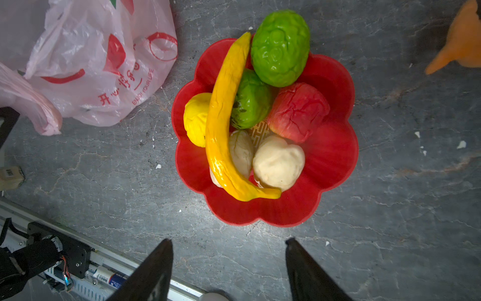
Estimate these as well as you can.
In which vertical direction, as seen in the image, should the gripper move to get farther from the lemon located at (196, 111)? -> Down
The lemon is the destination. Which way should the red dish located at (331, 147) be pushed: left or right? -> Left
